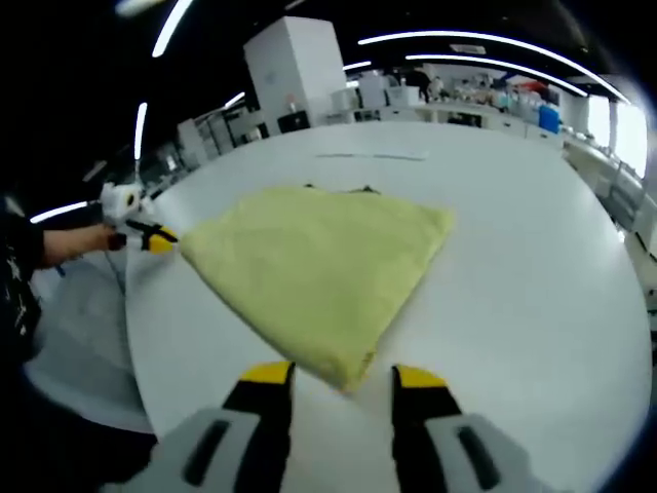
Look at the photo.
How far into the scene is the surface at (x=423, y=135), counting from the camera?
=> 22.1in
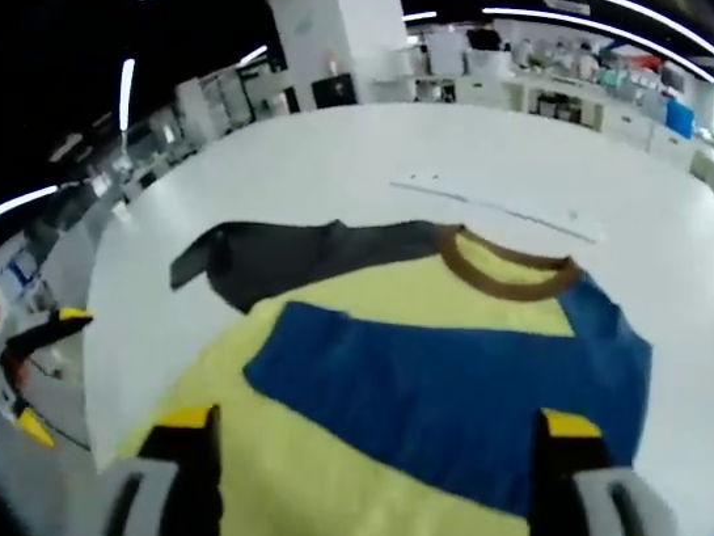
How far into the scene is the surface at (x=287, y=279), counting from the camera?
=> 11.1in
